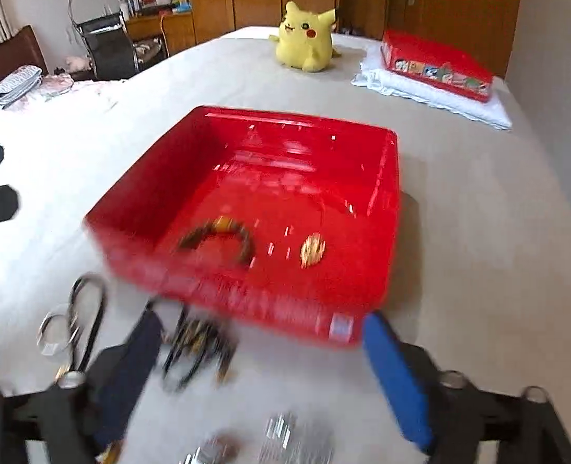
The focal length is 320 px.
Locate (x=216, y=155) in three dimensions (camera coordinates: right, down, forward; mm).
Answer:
(-92, -103, 414)

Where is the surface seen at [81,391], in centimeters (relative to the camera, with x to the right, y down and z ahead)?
(-5.2, 4.1, 6.3)

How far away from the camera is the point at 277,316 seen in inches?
9.02

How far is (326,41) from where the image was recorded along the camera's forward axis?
604 mm

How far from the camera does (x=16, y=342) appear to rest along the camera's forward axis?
214 millimetres

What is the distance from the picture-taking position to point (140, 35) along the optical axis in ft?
7.151

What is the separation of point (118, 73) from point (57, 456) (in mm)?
2674

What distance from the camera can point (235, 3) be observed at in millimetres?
1845

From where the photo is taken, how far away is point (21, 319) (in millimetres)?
232

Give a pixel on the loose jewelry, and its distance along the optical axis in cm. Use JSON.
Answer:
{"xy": [199, 347], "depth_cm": 22.6}

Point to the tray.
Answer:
[387,217]

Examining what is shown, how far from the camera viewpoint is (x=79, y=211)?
0.339 meters

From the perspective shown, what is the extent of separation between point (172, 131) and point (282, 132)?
132mm

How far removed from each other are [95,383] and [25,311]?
277mm

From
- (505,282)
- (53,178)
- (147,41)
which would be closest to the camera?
(505,282)

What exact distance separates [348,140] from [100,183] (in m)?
0.326

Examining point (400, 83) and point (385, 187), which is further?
point (400, 83)

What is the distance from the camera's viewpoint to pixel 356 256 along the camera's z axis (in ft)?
0.984

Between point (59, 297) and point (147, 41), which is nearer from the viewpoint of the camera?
point (59, 297)
